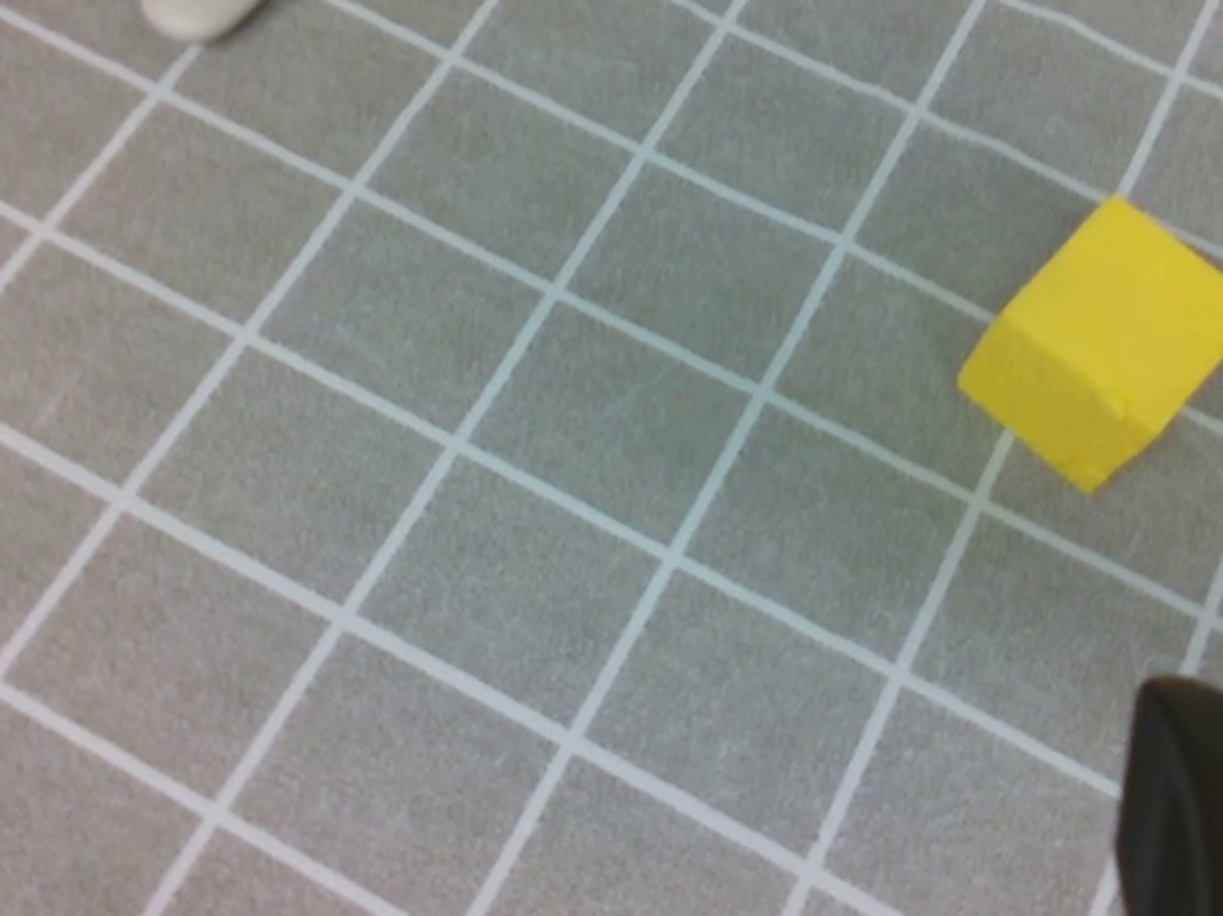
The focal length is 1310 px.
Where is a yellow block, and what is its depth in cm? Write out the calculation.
Location: (1107, 340)
Opposite edges: (1023, 440), (1184, 249)
Apparent size = sqrt((1184 - 1023)**2 + (440 - 249)**2) = 250 px
Physical size ~ 4.7 cm
Distance from the camera = focal length * physical size / apparent size = 1310 * 4.7 / 250 = 24.6 cm
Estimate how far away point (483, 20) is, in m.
0.30
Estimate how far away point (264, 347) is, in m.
0.27
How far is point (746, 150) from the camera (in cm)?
29.1
